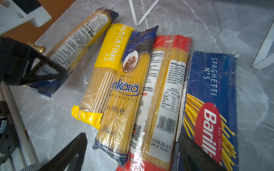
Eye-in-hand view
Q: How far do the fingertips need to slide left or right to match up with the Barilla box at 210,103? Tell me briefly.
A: Should be 116 mm to the right.
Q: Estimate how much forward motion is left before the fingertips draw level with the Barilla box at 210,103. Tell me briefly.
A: Estimated 51 mm.
